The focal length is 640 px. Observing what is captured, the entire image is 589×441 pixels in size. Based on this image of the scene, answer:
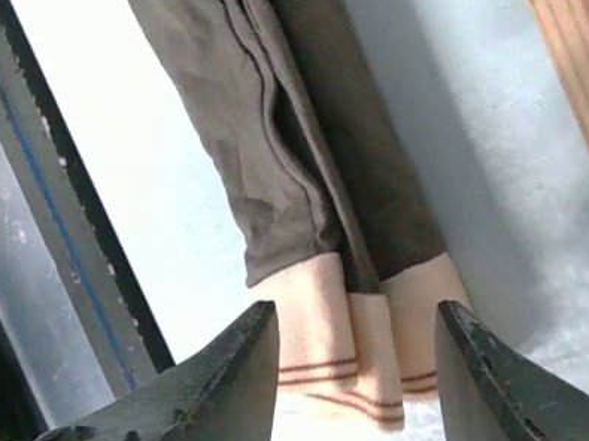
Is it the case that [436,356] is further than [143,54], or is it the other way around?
[143,54]

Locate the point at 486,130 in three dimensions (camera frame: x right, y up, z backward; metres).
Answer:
(0.045, 0.021, -0.148)

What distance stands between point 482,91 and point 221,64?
0.086m

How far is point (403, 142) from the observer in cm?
17.2

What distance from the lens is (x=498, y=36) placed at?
5.41 inches

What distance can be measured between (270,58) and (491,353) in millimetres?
103

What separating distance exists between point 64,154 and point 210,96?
24.7cm

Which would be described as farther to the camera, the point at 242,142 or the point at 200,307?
the point at 200,307

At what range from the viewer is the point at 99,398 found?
564 millimetres

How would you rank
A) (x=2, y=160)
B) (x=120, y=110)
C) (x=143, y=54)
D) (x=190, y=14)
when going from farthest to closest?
(x=2, y=160)
(x=120, y=110)
(x=143, y=54)
(x=190, y=14)

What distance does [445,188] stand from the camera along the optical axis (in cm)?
16.5

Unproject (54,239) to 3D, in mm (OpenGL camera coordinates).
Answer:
(-175, -14, -493)

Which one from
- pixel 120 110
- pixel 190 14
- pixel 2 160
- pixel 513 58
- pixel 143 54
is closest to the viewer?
pixel 513 58

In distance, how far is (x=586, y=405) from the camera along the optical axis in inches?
3.18

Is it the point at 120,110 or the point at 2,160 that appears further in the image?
the point at 2,160

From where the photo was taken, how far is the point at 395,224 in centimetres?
16.3

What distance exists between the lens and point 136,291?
1.347 ft

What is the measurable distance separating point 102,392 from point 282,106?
434 mm

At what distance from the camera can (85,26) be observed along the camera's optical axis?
0.326 m

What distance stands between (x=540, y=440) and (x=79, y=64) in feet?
1.083

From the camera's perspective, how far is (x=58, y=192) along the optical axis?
17.99 inches

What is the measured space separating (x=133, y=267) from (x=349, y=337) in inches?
9.81

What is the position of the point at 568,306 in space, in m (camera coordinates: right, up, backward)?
(0.064, -0.020, -0.144)
